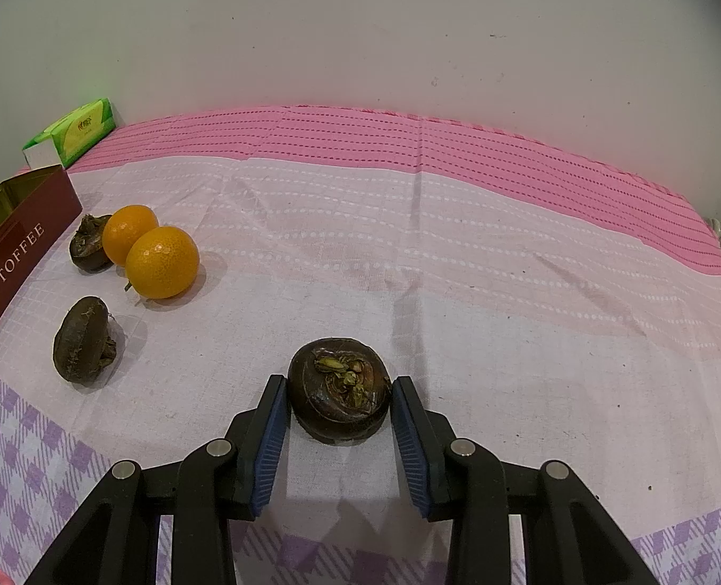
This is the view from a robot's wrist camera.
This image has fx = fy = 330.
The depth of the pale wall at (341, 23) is 0.268 meters.
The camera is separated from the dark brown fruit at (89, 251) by 0.153 meters.
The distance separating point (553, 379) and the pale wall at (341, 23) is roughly 0.376 meters.
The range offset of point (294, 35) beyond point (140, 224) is 0.128 meters.
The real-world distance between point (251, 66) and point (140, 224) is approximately 0.281 meters.
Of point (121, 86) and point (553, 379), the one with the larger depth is point (121, 86).
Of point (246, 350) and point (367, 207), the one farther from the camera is point (367, 207).
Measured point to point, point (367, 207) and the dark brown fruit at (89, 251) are 0.184 meters apart.
